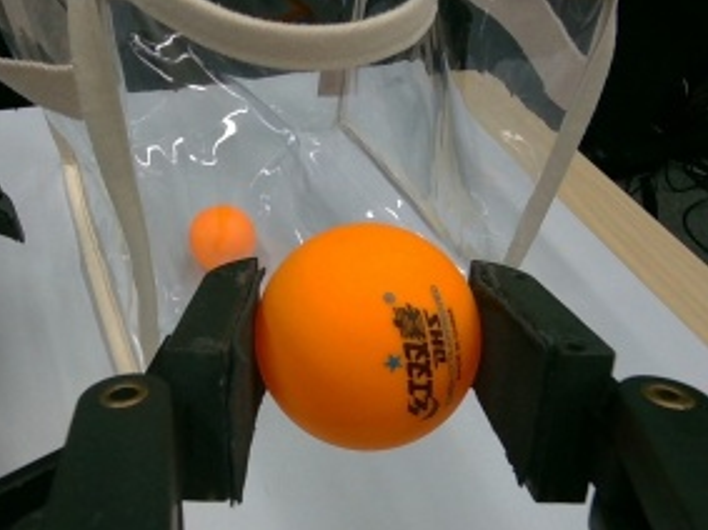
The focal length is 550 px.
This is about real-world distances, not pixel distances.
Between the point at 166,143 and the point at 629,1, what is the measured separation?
1269mm

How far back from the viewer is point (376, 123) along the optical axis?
465 millimetres

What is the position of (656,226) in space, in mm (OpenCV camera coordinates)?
(256, -33, 477)

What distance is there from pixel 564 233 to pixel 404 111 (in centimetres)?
17.5

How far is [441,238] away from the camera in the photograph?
1.277 feet

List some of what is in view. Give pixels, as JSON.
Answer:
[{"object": "orange ball", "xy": [366, 336]}]

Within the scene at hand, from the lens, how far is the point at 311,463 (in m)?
0.265

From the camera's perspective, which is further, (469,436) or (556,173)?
(469,436)

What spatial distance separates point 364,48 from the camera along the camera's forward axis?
0.131 meters

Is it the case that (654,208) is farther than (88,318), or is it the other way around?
(654,208)

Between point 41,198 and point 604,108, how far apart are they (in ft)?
4.787

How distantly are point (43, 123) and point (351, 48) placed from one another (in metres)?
0.358

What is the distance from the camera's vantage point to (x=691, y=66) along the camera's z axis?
141.2 centimetres

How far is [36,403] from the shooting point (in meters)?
0.259

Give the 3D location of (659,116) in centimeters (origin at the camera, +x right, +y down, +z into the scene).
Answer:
(80.8, -39.5, 149.5)

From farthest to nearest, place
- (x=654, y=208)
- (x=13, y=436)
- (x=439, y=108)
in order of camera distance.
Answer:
(x=654, y=208), (x=439, y=108), (x=13, y=436)

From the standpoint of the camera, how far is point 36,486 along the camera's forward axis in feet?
0.198

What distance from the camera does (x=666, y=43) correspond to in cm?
131.4
